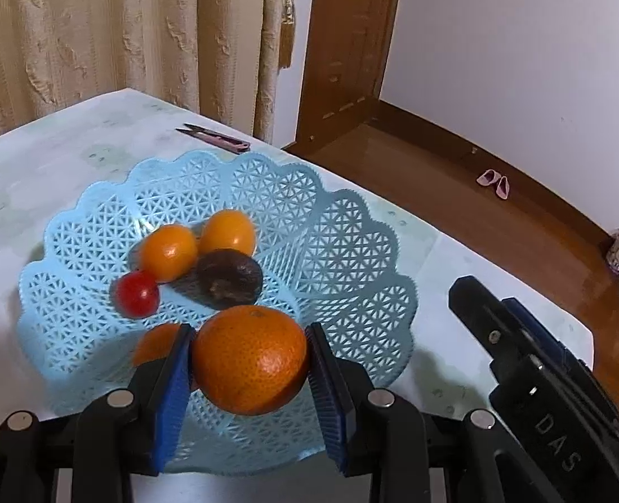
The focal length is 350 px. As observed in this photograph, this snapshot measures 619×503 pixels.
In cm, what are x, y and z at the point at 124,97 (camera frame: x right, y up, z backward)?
(-26.3, 22.9, -41.9)

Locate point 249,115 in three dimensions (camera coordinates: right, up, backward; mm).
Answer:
(-165, 398, -949)

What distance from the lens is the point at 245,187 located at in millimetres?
251

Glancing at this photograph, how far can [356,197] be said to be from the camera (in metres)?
0.226

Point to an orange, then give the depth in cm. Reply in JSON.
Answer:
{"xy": [250, 358], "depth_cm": 9.4}

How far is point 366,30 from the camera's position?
1.653 metres

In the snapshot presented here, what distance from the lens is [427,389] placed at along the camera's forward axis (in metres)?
0.197

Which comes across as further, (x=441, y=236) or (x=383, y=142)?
(x=383, y=142)

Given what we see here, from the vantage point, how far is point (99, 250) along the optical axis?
0.639 ft

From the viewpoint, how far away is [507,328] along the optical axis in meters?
0.115

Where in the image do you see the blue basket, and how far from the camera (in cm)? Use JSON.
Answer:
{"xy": [344, 233], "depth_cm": 23.1}

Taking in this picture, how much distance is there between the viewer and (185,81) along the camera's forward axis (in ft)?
2.396

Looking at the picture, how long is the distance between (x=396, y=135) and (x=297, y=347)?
2516mm

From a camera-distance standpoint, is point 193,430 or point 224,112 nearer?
point 193,430

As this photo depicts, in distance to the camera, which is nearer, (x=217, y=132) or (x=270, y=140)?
(x=217, y=132)

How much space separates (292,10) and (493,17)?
1.424 m

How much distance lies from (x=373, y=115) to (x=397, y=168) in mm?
631

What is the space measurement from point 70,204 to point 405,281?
0.281 meters

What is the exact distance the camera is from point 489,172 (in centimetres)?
209.9
